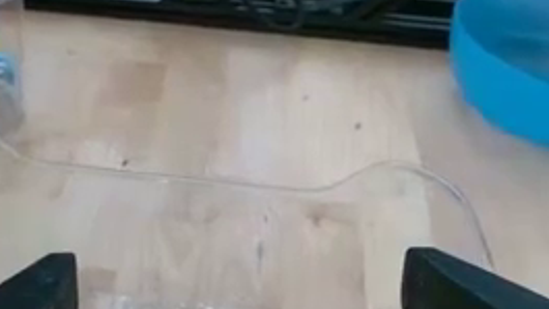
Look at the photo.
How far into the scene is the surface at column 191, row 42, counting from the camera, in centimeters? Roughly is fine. About 56 cm
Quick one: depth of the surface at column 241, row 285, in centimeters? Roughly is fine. About 37 cm
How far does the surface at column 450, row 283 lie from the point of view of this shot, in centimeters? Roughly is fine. About 10 cm
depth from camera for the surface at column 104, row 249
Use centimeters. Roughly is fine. About 38 cm
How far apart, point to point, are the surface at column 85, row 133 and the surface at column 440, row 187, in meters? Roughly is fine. About 0.24 m
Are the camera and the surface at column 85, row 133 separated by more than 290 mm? Yep
